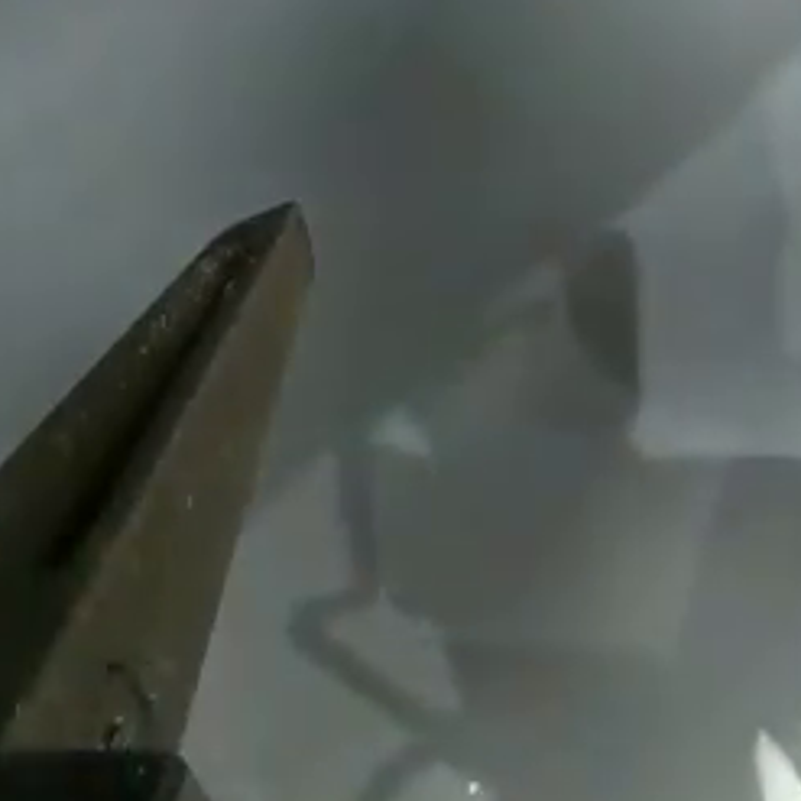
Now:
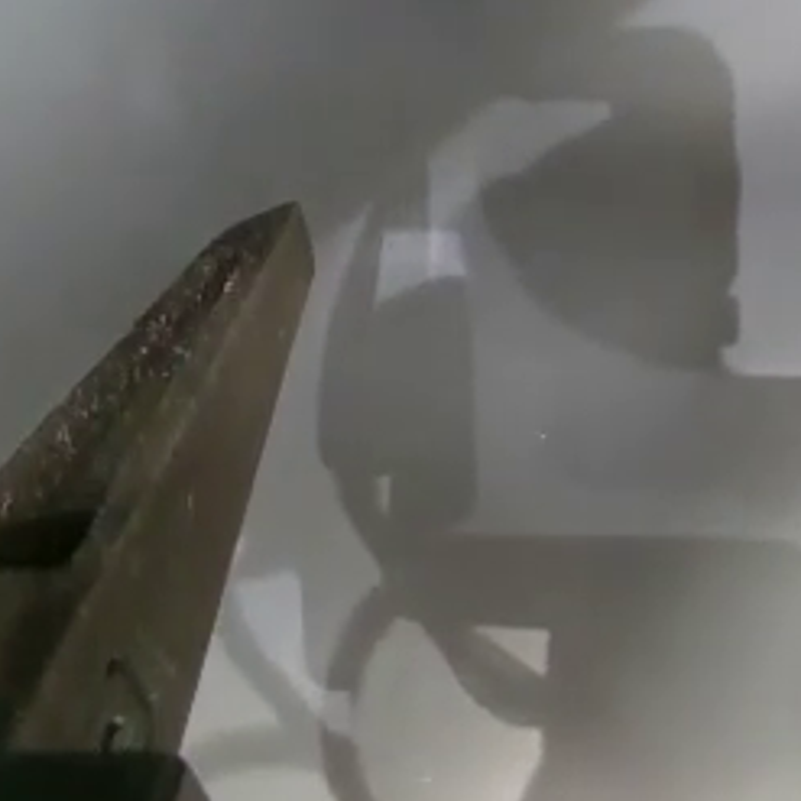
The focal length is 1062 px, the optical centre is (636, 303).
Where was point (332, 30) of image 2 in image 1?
[434, 168]
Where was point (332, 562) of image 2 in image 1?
[458, 608]
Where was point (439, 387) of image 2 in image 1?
[542, 454]
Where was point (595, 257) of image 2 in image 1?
[665, 341]
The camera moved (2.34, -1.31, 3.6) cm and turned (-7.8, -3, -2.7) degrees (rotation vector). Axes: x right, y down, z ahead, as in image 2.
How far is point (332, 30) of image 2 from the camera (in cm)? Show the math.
In image 1: (434, 168)
Lens distortion: small
Without the rotation = (434, 168) rotated by (7.8, 3, 2.7) degrees = (497, 11)
Disparity in x = 497 - 332 = 165 px
Pixels from centre = 497 - 636 = -139 px
Depth = (focal length · move right - pixels from centre · move ahead) / disparity = (1062 · 2.34 - (-139) · 3.6) / 165 = (2485.08 - (-500.4)) / 165 = 2985.48 / 165 = 18.1 cm
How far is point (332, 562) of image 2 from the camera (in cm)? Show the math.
In image 1: (458, 608)
Lens distortion: small
Without the rotation = (458, 608) rotated by (7.8, 3, 2.7) degrees = (509, 448)
Disparity in x = 509 - 332 = 177 px
Pixels from centre = 509 - 636 = -127 px
Depth = (focal length · move right - pixels from centre · move ahead) / disparity = (1062 · 2.34 - (-127) · 3.6) / 177 = (2485.08 - (-457.2)) / 177 = 2942.28 / 177 = 16.6 cm
